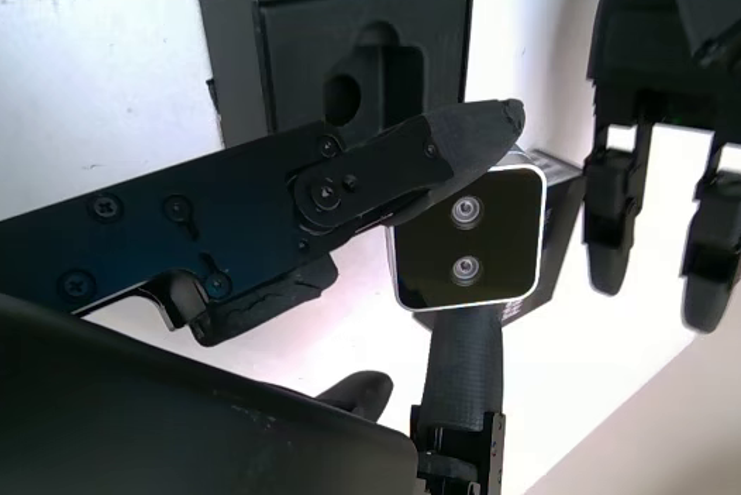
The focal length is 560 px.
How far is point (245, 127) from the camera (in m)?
0.181
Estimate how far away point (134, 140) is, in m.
0.179
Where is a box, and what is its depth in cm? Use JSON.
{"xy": [358, 47], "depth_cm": 17.4}
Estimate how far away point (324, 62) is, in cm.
16.9
